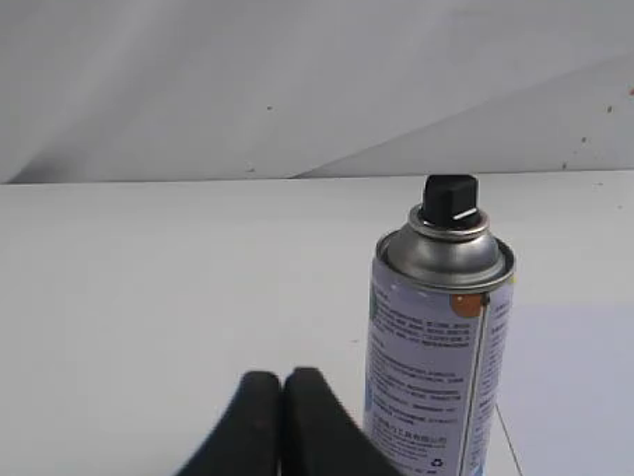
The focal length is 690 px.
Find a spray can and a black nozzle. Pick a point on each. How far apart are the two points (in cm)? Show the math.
Spray can: pixel (441, 273), depth ≈ 27.0 cm
Black nozzle: pixel (451, 195), depth ≈ 26.7 cm
Gap across the image ≈ 3.0 cm
Depth gap = 27.0 − 26.7 = 0.3 cm
Straight-line distance = √(gap across the image² + depth gap²) = √(3.0² + 0.3²) = 3.0 cm
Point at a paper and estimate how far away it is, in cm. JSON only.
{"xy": [612, 392], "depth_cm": 40.9}
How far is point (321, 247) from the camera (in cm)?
57.1
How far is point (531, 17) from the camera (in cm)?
61.3
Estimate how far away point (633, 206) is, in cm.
62.1
